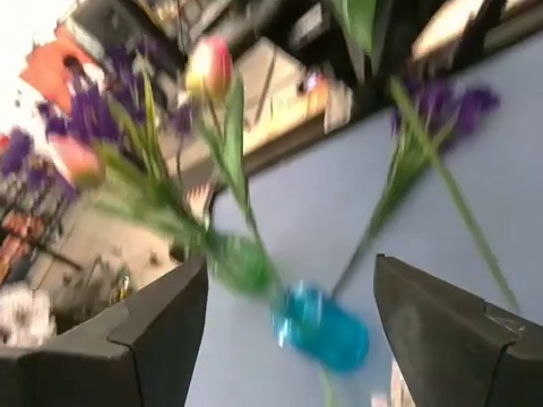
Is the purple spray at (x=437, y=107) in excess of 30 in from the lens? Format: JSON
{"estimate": false}

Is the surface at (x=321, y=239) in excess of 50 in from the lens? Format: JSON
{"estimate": false}

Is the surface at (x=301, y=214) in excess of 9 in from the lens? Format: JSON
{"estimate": true}

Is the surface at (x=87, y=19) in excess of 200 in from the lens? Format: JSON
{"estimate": false}

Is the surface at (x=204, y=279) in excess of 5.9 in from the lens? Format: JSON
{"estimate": false}

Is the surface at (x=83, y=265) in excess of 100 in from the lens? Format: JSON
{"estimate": true}

